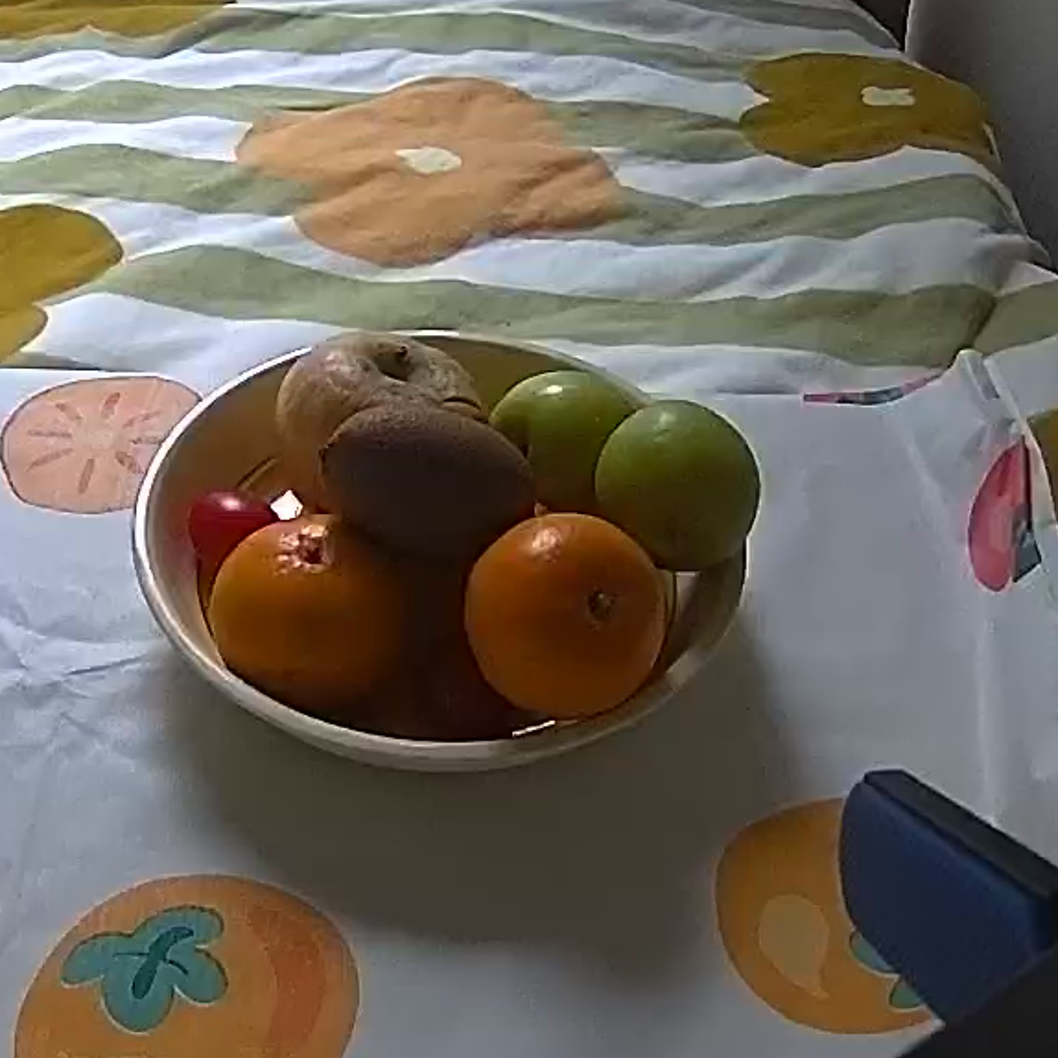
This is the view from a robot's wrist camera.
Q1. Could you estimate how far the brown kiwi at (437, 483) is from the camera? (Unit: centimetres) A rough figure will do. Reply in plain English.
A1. The brown kiwi at (437, 483) has a depth from the camera of 40 centimetres.

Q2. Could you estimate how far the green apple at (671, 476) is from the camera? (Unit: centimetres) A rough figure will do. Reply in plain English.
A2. The green apple at (671, 476) has a depth from the camera of 42 centimetres.

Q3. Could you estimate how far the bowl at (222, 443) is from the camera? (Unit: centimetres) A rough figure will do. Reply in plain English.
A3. The bowl at (222, 443) has a depth from the camera of 49 centimetres.

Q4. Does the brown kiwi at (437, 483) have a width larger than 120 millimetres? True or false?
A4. False.

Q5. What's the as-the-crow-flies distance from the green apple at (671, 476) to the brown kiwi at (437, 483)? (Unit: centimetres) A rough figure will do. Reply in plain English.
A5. distance from the green apple at (671, 476) to the brown kiwi at (437, 483) is roughly 8 centimetres

